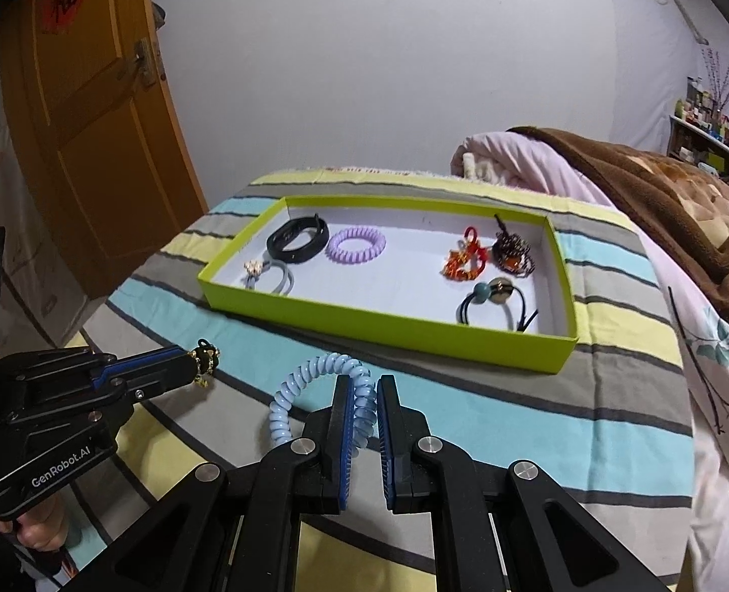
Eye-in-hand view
- nearer of the spot at pixel (232, 353) and the spot at pixel (293, 479): spot at pixel (293, 479)
- distance from camera to the spot at pixel (108, 289) (millimeters): 1199
- distance between the spot at pixel (293, 479) and the spot at pixel (108, 289) (millimeters): 1733
- camera-nearest of the spot at pixel (555, 278) and the spot at pixel (385, 510): spot at pixel (385, 510)
- camera proximity the spot at pixel (396, 341) vs the spot at pixel (206, 183): spot at pixel (396, 341)
